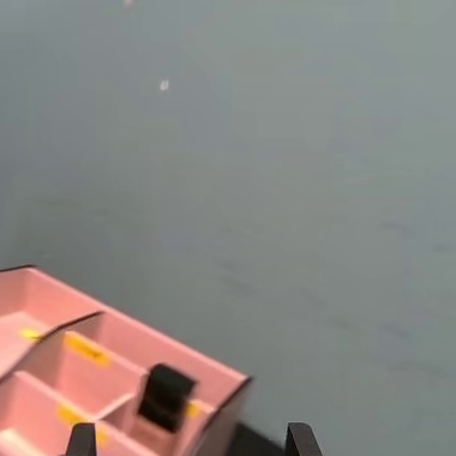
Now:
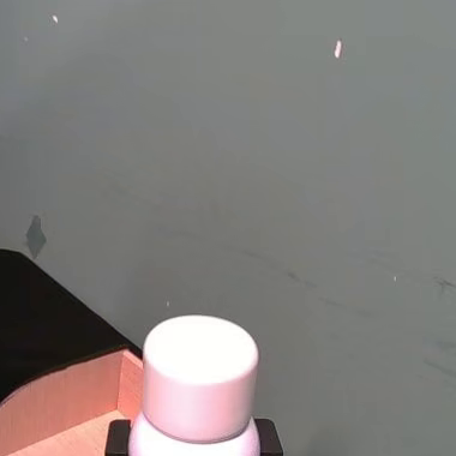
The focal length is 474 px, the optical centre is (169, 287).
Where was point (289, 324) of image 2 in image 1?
[138, 260]
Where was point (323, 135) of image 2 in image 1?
[158, 135]
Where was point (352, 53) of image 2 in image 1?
[174, 87]
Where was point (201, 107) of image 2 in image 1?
[76, 108]
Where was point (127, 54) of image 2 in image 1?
[16, 61]
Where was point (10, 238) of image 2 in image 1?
out of view
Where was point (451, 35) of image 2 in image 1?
[225, 85]
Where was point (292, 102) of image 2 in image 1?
[139, 112]
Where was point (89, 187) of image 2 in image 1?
out of view
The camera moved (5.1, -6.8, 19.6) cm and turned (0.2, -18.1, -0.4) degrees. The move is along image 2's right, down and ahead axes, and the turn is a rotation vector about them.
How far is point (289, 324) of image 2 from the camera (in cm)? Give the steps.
Same point in image 1: (138, 260)
Lens distortion: small
Corrected for the turn = (138, 260) rotated by (-0.2, 18.1, 0.4) degrees = (291, 261)
Shift in y = 261 - 324 = -63 px
Pixels from centre = 261 - 287 = -26 px
Depth = (focal length * move down - pixels from centre * move ahead) / shift = (474 * (-6.8) - (-26) * 19.6) / (-63) = (-3223.2 - (-509.6)) / (-63) = -2713.6 / (-63) = 43.1 cm
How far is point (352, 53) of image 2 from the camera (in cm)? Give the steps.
Same point in image 1: (174, 87)
Lens distortion: small
Corrected for the turn = (174, 87) rotated by (-0.2, 18.1, 0.4) degrees = (331, 78)
Shift in y = 78 - 53 = 25 px
Pixels from centre = 78 - 287 = -209 px
Depth = (focal length * move down - pixels from centre * move ahead) / shift = (474 * (-6.8) - (-209) * 19.6) / 25 = (-3223.2 - (-4096.4)) / 25 = 873.2 / 25 = 34.9 cm
